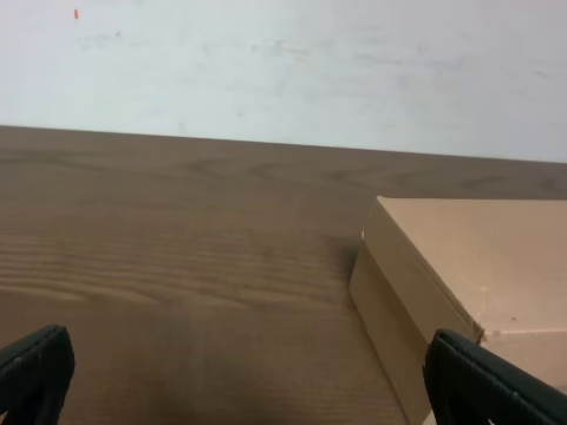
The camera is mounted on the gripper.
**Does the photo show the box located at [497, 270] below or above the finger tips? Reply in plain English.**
In the photo, the box located at [497, 270] is above the finger tips.

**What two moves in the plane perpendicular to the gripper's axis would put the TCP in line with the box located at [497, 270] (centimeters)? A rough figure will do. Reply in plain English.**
Go 15 cm to the right and 6 cm down.

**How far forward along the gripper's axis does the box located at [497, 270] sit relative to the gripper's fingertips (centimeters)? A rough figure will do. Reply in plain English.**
12 cm ahead.

